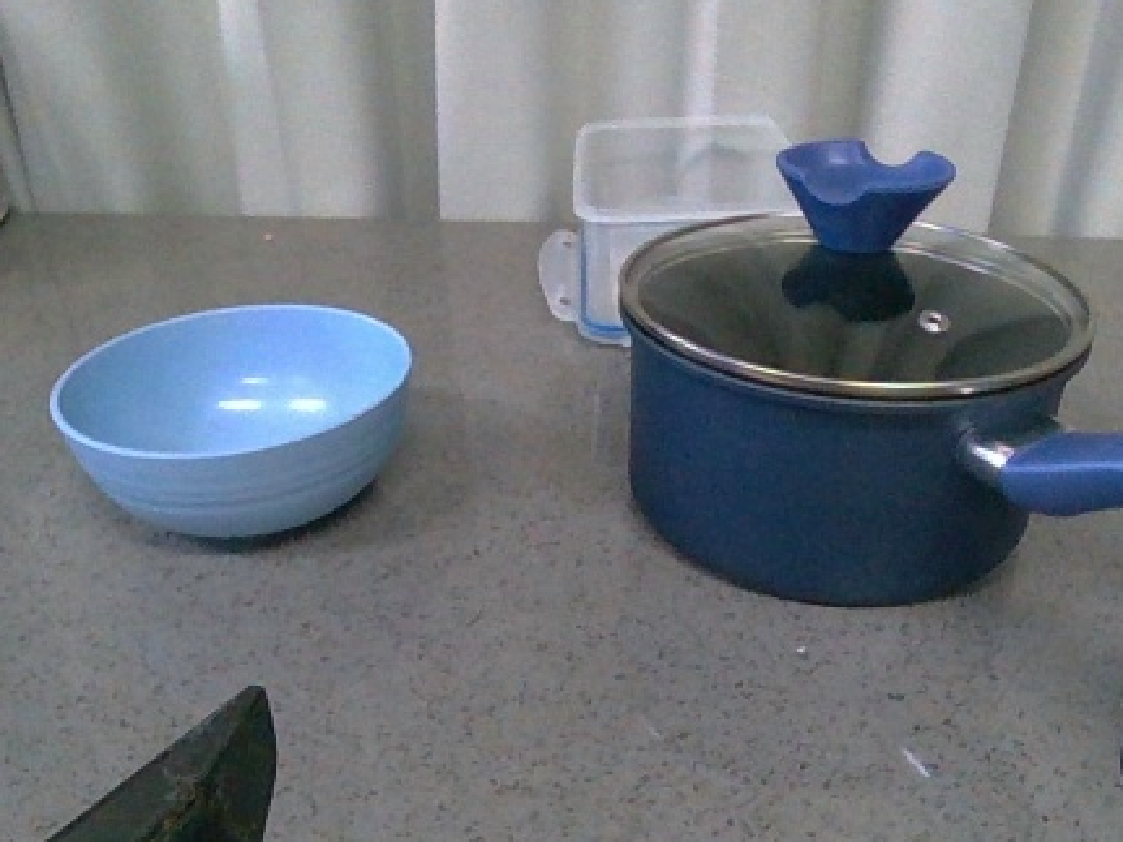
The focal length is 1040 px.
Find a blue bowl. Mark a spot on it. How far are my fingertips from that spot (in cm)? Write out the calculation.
Where the fingertips would meet: pixel (673, 717), depth ≈ 10.0 cm
Blue bowl: pixel (235, 421), depth ≈ 45.4 cm
Forward = object depth − fingertip depth = 45.4 − 10.0 = 35.4 cm
Right of the fingertips ≈ -16.4 cm
Down from the fingertips ≈ -5.0 cm
Total distance = √(forward² + right² + down²) = √(35.4² + (-16.4)² + (-5.0)²) = 39.3 cm
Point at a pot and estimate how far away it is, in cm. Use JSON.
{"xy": [814, 491], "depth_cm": 33.8}
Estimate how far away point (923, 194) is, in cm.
34.3
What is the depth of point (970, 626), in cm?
35.5
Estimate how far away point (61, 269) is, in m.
0.668
